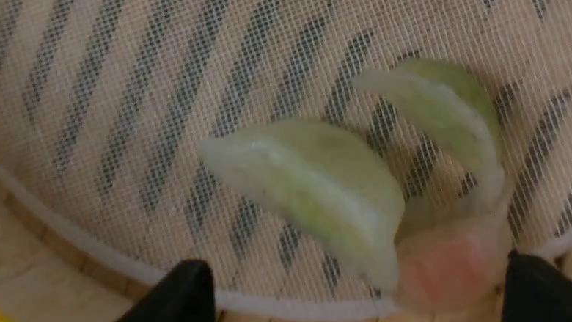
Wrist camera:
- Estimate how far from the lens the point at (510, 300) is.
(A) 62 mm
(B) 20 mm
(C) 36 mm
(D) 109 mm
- D
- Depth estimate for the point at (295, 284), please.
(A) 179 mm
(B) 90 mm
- A
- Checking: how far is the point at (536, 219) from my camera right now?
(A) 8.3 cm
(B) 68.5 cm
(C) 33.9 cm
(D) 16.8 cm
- D
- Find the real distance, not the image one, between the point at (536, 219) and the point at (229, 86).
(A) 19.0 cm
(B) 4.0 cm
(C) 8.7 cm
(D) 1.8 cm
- C
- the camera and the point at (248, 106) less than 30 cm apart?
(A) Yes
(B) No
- A
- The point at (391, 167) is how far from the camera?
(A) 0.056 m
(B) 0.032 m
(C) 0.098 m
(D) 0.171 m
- D
